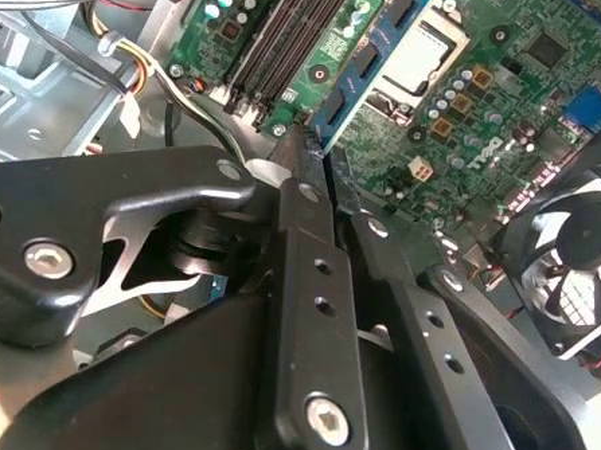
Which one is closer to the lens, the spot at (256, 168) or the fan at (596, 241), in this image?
spot at (256, 168)
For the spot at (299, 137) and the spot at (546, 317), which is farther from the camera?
spot at (546, 317)
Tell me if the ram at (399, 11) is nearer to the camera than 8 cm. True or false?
false
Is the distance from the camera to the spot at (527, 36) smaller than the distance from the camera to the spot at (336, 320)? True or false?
false
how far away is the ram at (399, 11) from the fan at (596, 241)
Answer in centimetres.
16.9
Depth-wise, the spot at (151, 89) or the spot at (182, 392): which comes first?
spot at (182, 392)
